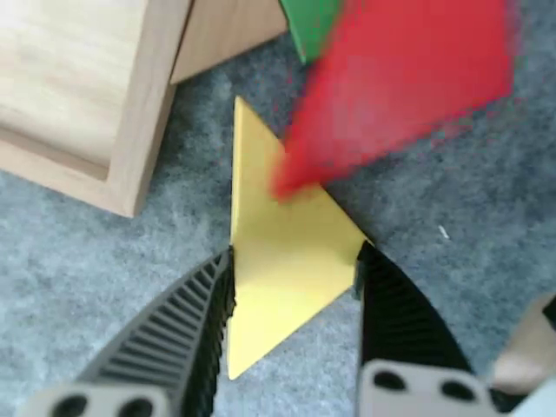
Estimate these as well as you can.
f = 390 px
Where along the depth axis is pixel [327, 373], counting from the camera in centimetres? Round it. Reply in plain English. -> Measured from the camera, pixel [327, 373] is 14 cm away.
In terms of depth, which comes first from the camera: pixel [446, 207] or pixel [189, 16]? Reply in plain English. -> Between pixel [446, 207] and pixel [189, 16], the lens is nearest to pixel [189, 16].
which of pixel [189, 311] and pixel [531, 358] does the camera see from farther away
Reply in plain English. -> In this photo, of pixel [189, 311] and pixel [531, 358], the more distant one is pixel [531, 358].
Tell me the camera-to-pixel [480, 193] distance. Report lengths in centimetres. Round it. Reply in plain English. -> From the lens, pixel [480, 193] is about 12 cm away.
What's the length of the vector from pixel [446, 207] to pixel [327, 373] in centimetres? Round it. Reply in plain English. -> The segment joining pixel [446, 207] and pixel [327, 373] has a length of 7 cm.
